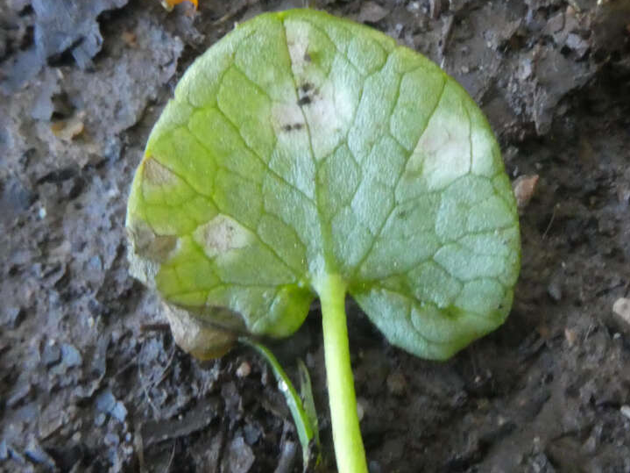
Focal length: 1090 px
The point at [71, 301] from the leaf at [327, 189], distance in centimeters? Just the number.

2.5

Estimate how far from the lens the leaf at [327, 189] is. (Unit: centimeters) Just the number.

8.1

How far from the camera would you say the point at [585, 289] is in centimeters? Just the number.

8.9

